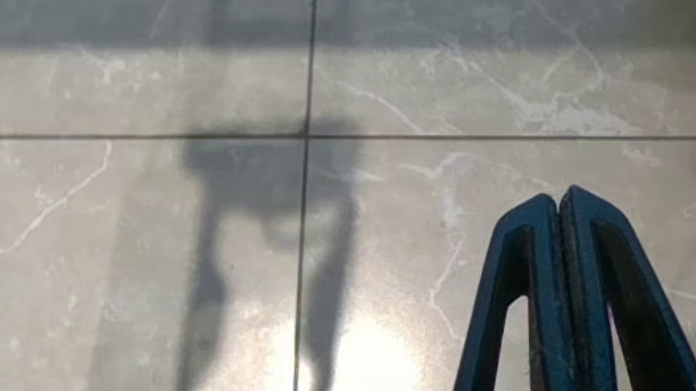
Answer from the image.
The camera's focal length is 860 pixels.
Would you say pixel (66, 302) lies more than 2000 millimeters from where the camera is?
No
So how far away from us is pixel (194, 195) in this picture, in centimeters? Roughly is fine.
Pixel (194, 195) sits about 69 centimeters away.
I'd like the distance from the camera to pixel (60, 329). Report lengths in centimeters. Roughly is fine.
It's 68 centimeters away.
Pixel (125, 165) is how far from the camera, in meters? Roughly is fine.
Around 0.70 meters.
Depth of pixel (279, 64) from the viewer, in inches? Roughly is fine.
About 28 inches.
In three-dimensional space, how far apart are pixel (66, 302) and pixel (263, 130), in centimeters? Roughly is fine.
20 centimeters
